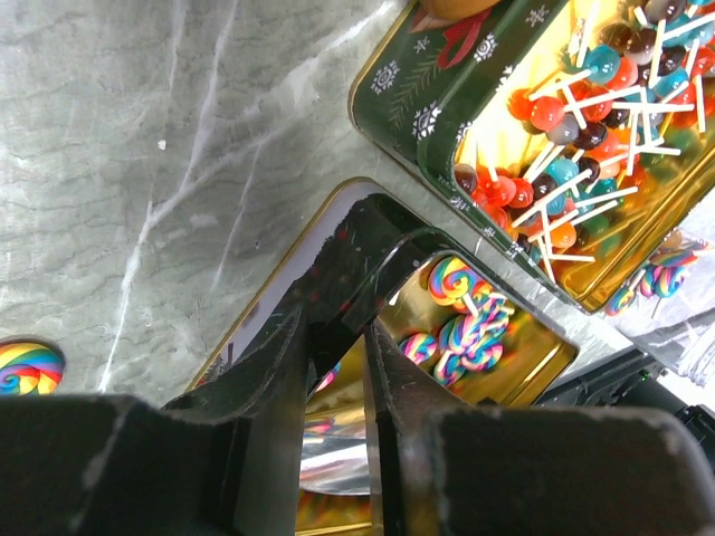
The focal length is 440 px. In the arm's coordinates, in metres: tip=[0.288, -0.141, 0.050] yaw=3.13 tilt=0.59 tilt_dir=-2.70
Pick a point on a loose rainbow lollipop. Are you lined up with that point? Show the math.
Loose rainbow lollipop: pixel (28, 369)
Where the gripper would land: (338, 322)
Offset right in the picture ~ -0.095 m
Offset up in the picture ~ -0.008 m
Picture right, in the arm's axes = (cos(yaw), sin(yaw)) = (cos(3.13), sin(3.13)) = (-1.000, 0.012)
Picture up, in the arm's axes = (-sin(yaw), cos(yaw)) = (-0.012, -1.000)
Move = offset right * picture right + offset up * picture up = -0.095 * (-1.000, 0.012) + (-0.008) * (-0.012, -1.000) = (0.095, 0.007) m
Goal = tip + move = (0.288, -0.141) + (0.095, 0.007) = (0.383, -0.134) m
Distance to move = sqrt(0.095**2 + 0.007**2) = 0.095 m
Lined up (within 0.02 m)? 0.095 >= 0.02, so no
